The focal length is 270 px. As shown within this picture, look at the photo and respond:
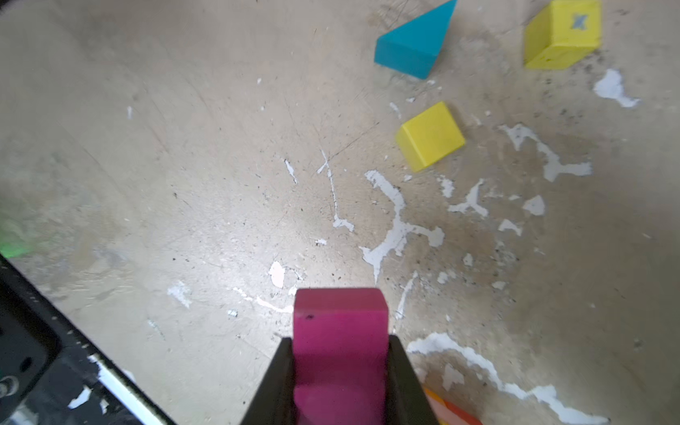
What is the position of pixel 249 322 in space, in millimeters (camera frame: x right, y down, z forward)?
(-67, 76, 204)

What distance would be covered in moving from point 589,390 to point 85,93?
0.42m

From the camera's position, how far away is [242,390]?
204mm

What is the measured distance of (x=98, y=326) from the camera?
207mm

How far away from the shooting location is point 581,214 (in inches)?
7.84

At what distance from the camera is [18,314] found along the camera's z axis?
0.659 feet

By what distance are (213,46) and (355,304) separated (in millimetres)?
216

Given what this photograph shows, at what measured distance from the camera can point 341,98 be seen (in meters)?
0.20

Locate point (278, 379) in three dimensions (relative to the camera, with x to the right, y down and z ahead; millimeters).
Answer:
(-17, 43, 77)

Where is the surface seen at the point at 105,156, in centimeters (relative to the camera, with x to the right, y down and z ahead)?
(-18.2, -4.0, 20.7)

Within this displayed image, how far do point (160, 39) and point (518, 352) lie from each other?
13.53 inches

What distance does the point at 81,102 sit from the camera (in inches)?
8.16

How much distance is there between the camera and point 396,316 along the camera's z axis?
20.2 cm

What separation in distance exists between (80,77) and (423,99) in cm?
26.7

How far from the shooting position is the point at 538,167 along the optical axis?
200 millimetres

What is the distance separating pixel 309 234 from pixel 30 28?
273mm

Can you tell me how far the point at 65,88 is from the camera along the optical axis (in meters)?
0.21

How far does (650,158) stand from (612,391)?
0.15 metres
